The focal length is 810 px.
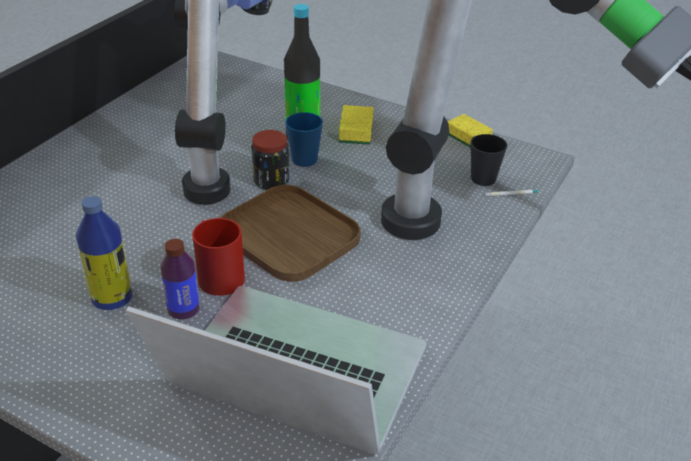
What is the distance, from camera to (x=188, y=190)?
5.163ft

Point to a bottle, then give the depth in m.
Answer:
(179, 281), 1.286 m

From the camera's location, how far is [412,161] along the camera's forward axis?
55.64 inches

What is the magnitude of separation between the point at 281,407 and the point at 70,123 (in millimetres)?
986

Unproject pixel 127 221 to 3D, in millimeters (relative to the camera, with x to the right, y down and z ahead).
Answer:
(-418, -17, 1541)

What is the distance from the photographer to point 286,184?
1.636m

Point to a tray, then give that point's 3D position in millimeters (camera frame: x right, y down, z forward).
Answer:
(293, 232), at (-98, 3, 1521)

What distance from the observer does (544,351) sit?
251.4 centimetres

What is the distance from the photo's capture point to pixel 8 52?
4.025 m

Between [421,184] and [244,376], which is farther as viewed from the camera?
[421,184]

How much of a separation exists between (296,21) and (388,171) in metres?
0.358

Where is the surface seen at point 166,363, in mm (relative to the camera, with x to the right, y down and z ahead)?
(-258, 191, 1160)

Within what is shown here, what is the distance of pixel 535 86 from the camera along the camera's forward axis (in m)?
3.861

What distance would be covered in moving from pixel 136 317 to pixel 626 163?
108.06 inches

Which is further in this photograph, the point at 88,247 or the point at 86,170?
the point at 86,170

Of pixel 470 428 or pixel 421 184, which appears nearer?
pixel 421 184

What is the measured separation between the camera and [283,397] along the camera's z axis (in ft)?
3.587

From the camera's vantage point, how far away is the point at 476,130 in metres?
1.765

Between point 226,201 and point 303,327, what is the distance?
395 millimetres
